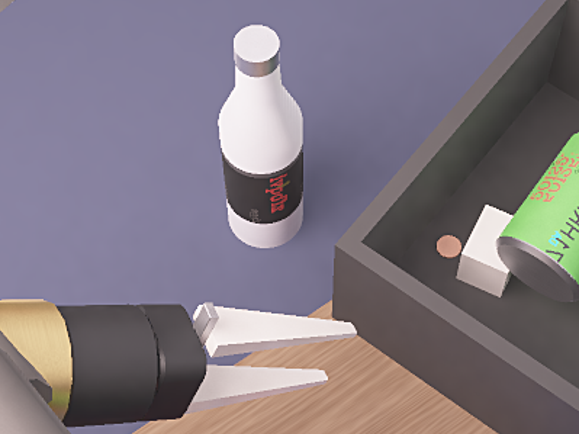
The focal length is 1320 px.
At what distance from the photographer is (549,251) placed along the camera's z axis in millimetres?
923

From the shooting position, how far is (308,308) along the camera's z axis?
1.025 m

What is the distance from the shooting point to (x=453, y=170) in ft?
3.358

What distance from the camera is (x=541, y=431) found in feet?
3.013

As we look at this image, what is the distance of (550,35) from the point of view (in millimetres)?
1039

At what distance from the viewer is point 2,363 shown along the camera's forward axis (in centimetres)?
62.8

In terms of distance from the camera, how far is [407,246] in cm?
103.7
